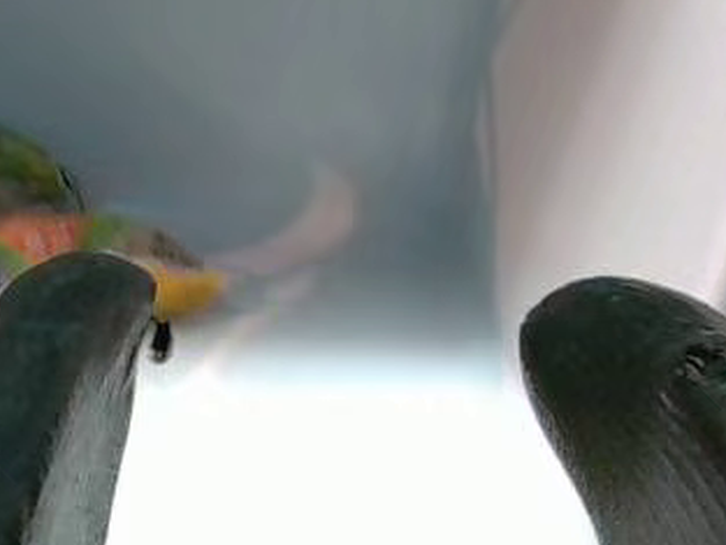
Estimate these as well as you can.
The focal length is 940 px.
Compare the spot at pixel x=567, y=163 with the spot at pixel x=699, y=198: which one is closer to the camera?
spot at pixel x=699, y=198
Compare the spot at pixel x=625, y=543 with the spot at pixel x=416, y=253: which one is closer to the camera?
spot at pixel x=625, y=543
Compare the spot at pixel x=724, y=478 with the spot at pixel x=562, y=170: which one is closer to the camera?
spot at pixel x=724, y=478
